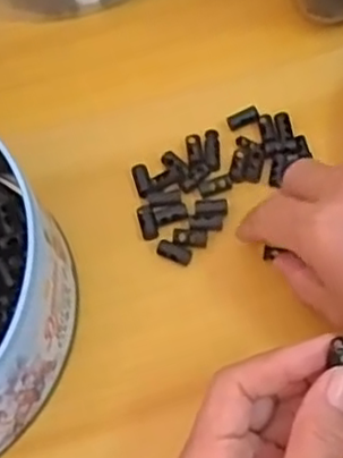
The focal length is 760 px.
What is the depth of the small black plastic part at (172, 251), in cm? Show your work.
Edge pixels: (157, 245), (191, 259)
Real span ≈ 2.0 cm
Span in pixels = √((191 − 157)² + (259 − 245)²) = 37 px
Distance from the camera = focal length × real span ÷ span in pixels = 760 × 2.0 ÷ 37 = 41.1 cm
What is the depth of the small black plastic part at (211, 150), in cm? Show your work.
Edge pixels: (211, 129), (213, 171)
Real span ≈ 2.4 cm
Span in pixels = √((213 − 211)² + (171 − 129)²) = 42 px
Distance from the camera = focal length × real span ÷ span in pixels = 760 × 2.4 ÷ 42 = 43.4 cm
